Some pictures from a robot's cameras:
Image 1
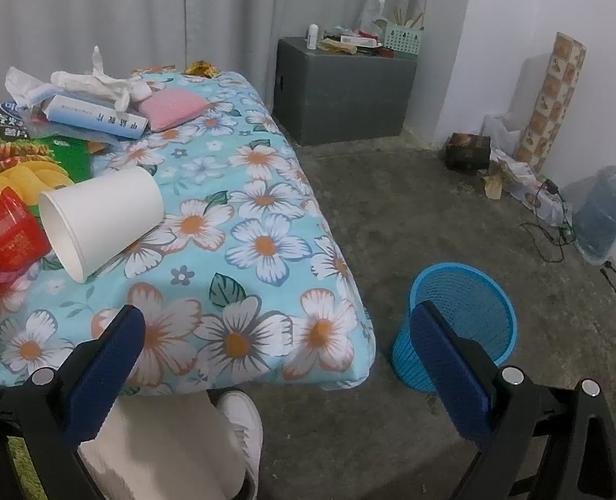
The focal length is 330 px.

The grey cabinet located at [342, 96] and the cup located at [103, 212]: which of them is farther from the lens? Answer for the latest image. grey cabinet
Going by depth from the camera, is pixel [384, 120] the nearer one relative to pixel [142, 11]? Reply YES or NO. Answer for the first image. NO.
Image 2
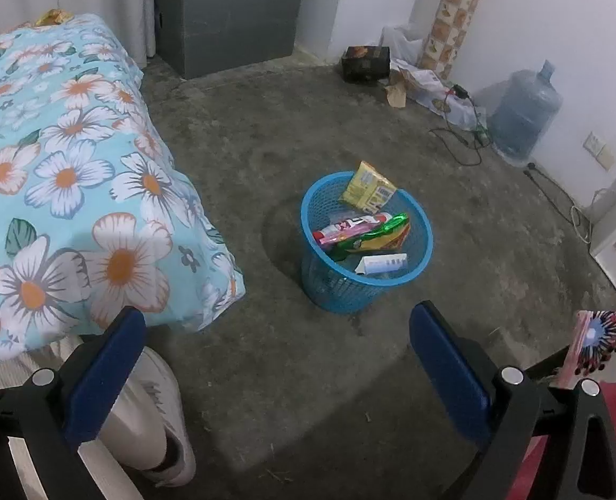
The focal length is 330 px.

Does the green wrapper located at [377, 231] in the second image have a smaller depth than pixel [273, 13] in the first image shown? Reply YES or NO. YES.
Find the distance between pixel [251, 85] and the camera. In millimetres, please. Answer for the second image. 1140
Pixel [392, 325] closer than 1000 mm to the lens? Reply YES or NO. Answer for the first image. YES.
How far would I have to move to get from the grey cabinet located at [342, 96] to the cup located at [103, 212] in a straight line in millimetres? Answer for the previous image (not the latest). 1232
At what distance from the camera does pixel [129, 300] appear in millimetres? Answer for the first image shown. 198
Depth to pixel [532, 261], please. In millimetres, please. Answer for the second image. 923
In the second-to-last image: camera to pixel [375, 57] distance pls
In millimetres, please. 1139
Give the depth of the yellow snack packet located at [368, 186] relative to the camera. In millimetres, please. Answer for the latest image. 634
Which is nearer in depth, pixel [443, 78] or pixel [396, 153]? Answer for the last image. pixel [396, 153]
